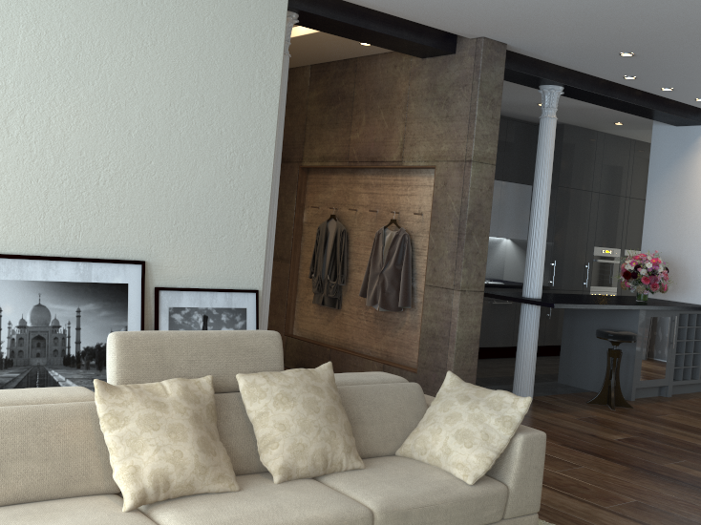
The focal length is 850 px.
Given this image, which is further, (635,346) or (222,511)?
(635,346)

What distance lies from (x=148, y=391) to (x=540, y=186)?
5221 mm

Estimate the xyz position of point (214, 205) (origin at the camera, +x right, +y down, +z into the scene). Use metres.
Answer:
(-0.83, -0.35, 5.21)

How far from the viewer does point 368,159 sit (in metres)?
7.54

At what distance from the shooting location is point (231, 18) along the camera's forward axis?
5.16 m

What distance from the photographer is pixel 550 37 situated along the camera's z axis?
20.6 feet

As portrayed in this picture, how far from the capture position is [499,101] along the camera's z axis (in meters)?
6.63

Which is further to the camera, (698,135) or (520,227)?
(520,227)

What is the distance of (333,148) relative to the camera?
796 cm

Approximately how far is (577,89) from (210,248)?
13.6 feet

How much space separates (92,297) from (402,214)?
10.6 ft

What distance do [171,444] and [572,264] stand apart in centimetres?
859

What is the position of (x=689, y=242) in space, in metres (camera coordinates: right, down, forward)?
(3.73, -0.22, 9.20)

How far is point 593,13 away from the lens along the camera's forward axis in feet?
18.2

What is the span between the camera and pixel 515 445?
3790 mm

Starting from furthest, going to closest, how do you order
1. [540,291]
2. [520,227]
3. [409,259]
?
[520,227]
[540,291]
[409,259]

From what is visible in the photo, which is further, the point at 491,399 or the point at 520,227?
the point at 520,227

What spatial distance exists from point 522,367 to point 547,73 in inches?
105

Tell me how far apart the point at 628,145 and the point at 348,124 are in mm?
5341

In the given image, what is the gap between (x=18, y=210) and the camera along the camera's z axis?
14.8 ft

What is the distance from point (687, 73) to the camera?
23.1 feet

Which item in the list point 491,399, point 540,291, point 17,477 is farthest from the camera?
point 540,291

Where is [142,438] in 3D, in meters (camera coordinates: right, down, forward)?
(-0.75, 0.64, 3.13)
